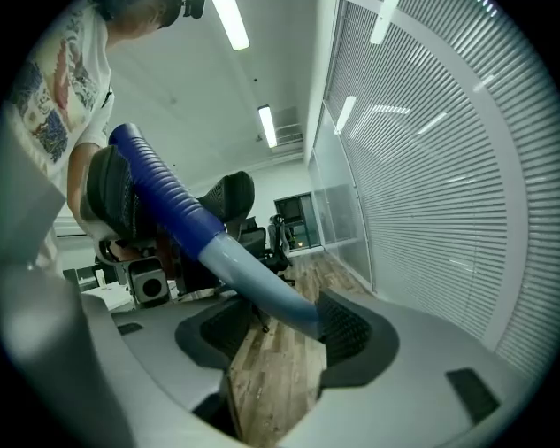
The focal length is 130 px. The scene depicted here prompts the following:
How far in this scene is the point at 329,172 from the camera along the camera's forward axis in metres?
2.004

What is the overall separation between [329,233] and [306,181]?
1.930 meters

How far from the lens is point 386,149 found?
696mm

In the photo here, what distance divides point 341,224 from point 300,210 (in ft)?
7.814

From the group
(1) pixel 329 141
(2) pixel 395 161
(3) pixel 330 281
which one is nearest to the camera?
(2) pixel 395 161

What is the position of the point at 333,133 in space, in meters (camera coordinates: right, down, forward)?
(0.662, -1.147, 1.422)

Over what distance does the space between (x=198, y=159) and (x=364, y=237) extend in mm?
4577

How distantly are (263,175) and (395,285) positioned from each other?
412.9 cm

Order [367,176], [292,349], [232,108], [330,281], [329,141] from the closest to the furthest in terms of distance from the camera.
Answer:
[292,349]
[367,176]
[329,141]
[330,281]
[232,108]

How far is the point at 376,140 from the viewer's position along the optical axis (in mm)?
759

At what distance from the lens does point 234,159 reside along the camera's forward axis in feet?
13.236

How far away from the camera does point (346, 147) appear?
1237 millimetres

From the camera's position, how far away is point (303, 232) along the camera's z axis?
14.338 feet

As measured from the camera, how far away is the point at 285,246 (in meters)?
3.250

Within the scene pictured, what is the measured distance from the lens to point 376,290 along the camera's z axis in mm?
1196

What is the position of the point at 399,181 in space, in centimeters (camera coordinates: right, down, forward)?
(77.3, -28.2, 66.5)

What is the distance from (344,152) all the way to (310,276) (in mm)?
1995

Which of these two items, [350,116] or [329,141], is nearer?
[350,116]

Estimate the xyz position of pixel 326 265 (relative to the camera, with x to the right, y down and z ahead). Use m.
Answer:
(0.949, 0.853, 2.605)

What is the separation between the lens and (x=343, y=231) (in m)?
1.985

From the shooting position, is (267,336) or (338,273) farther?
(338,273)

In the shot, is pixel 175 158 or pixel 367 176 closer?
pixel 367 176

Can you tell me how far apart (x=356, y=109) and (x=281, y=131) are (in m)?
2.736
